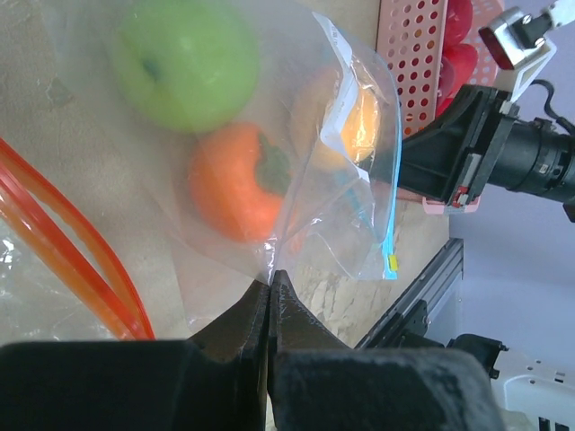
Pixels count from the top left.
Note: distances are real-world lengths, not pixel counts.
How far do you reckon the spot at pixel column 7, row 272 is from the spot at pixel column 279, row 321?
roughly 0.180 meters
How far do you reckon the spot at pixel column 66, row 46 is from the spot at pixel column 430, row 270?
roughly 0.627 meters
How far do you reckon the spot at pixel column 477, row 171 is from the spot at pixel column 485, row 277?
roughly 0.541 meters
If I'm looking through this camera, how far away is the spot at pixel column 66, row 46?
roughly 0.193 meters
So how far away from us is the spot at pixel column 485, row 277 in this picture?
roughly 0.736 meters
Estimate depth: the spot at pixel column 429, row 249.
roughly 0.636 meters
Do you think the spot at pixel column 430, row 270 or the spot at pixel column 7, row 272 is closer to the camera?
the spot at pixel column 7, row 272
